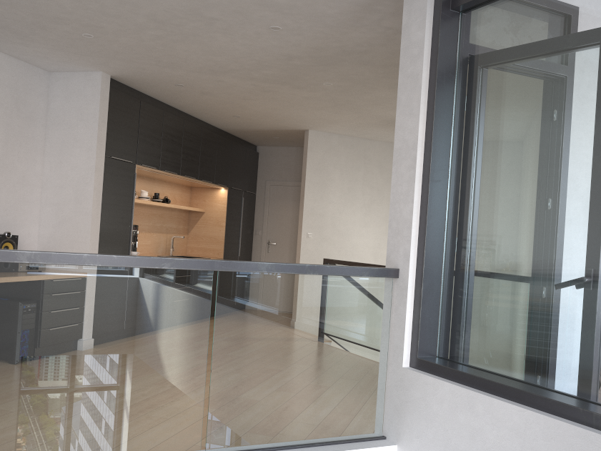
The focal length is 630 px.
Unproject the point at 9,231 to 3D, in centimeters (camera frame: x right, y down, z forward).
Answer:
(-272, 6, 583)

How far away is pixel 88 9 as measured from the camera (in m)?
4.36

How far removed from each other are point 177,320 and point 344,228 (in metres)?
6.25

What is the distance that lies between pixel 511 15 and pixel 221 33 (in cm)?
234

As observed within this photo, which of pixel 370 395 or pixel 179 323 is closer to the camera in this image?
pixel 179 323

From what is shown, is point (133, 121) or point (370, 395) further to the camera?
point (133, 121)

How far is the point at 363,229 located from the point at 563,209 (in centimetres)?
638

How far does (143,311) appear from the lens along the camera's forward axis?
2.70m

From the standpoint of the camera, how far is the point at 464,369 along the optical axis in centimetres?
302

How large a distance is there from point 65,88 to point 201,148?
241 cm

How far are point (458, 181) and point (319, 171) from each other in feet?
18.0

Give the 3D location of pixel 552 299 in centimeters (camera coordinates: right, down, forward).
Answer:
(106, 31, 270)

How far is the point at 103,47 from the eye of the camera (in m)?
5.26

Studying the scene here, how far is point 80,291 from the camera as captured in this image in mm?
2574

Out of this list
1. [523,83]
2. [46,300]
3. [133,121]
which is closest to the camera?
[46,300]

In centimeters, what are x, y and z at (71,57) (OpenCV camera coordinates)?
(-205, -151, 564)

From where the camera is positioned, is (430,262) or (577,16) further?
(430,262)

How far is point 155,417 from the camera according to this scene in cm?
274

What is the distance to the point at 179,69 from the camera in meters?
5.84

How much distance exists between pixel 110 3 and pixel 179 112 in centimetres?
359

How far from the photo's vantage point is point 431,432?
9.98 ft

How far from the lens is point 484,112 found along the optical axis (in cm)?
312

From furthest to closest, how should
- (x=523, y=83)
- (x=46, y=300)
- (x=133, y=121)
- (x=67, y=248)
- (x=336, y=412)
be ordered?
(x=133, y=121), (x=67, y=248), (x=336, y=412), (x=523, y=83), (x=46, y=300)
